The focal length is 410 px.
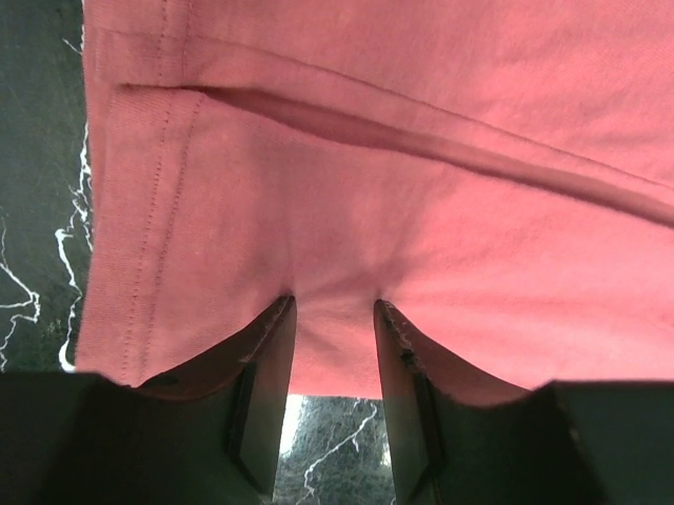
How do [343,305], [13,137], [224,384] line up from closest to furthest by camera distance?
[224,384], [13,137], [343,305]

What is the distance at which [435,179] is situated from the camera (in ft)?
0.43

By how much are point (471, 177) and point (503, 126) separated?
1.8 centimetres

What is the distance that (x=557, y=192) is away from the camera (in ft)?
0.46

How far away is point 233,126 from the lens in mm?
115

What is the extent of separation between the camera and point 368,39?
0.11 m

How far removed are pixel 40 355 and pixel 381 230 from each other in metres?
0.14

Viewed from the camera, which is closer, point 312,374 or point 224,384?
point 224,384

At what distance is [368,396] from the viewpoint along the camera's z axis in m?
0.18

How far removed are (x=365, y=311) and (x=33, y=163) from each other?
4.63 inches

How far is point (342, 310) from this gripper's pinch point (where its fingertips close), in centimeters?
0.6

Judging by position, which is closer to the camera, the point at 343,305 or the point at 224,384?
the point at 224,384

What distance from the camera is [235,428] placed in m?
0.07

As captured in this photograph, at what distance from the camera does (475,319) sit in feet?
0.53

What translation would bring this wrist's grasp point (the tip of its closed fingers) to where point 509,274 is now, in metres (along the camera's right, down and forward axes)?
(0.064, -0.013, 0.000)

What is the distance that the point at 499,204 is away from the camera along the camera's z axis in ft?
0.45

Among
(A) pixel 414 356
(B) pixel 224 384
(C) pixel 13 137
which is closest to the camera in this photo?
(B) pixel 224 384

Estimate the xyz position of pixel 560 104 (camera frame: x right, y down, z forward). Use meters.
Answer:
(0.069, -0.047, 0.126)

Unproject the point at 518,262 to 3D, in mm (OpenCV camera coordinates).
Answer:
(65, 2, 147)

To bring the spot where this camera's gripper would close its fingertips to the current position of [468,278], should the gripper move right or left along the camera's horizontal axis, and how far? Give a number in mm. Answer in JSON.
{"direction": "right", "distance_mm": 49}

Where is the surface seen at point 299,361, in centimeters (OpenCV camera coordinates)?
(-1.6, 4.2, 16.5)

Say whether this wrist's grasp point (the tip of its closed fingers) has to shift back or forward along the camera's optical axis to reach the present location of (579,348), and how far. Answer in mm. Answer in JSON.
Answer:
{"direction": "forward", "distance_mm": 25}

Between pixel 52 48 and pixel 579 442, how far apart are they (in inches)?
5.46

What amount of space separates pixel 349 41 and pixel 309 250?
0.07 m

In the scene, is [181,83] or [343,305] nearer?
[181,83]

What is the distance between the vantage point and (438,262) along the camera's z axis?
14.5cm

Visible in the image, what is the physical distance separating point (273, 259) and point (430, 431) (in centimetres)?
9.0
